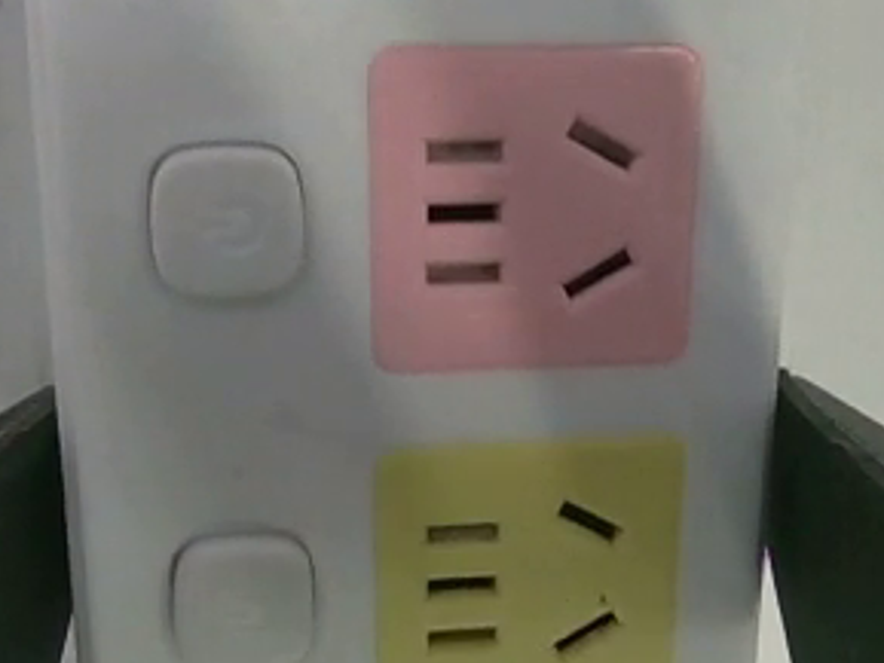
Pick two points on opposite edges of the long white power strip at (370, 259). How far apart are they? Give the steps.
True size ≈ 7.3 cm
Edges: (47, 259), (775, 259)
Size in the image = 775 - 47 = 728 px
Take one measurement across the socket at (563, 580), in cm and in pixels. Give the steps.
True size ≈ 3.2 cm
Edges: (379, 584), (678, 579)
Size in the image = √((678 - 379)² + (584 - 579)²) = 299 px
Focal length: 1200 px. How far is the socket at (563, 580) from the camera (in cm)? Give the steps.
Depth = focal length × true size / size in the image = 1200 × 3.2 / 299 = 12.8 cm
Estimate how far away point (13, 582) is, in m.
0.121
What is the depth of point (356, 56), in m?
0.113
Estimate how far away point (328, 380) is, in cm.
12.0
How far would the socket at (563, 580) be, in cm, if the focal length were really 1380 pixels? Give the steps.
Depth = focal length × true size / size in the image = 1380 × 3.2 / 299 = 14.8 cm
